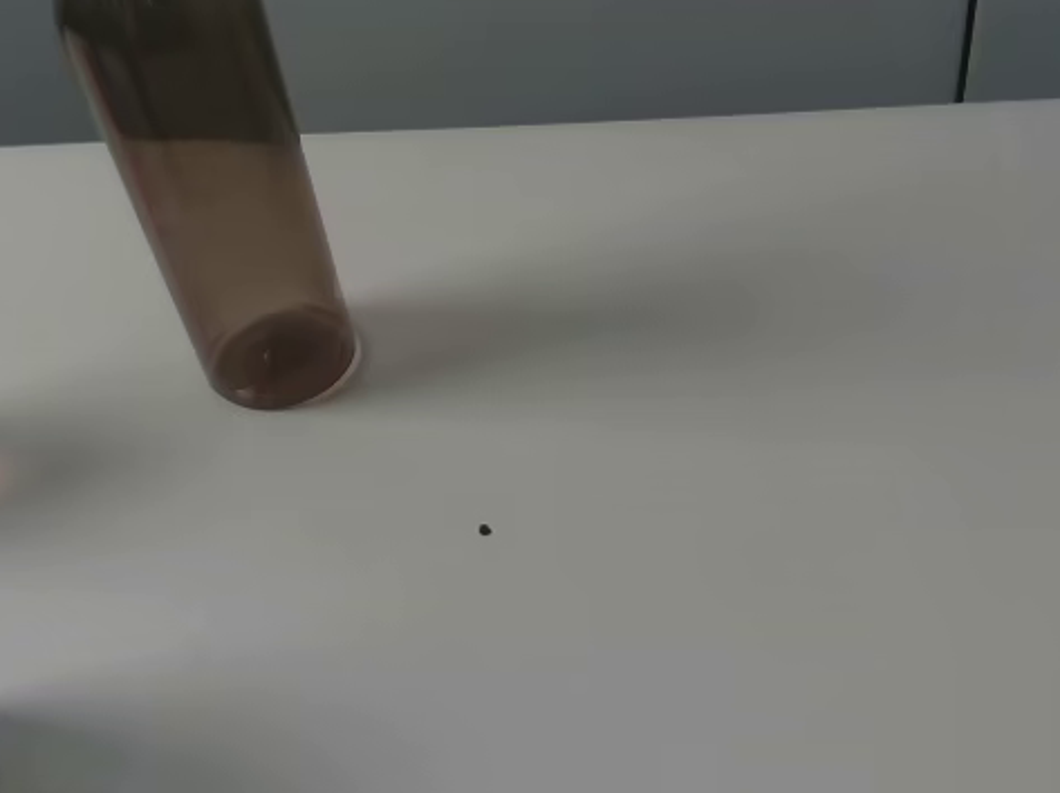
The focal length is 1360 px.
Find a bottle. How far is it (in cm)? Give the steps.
Position in the image: (209, 169)
Endpoints: (128, 194), (301, 146)
Size in the image = √((301 - 128)² + (194 - 146)²) = 180 px
True size ≈ 6.2 cm
Distance = focal length · true size / size in the image = 1360 · 6.2 / 180 = 46.8 cm
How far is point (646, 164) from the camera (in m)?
0.65
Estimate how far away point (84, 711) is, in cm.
45.0
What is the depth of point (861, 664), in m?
0.44
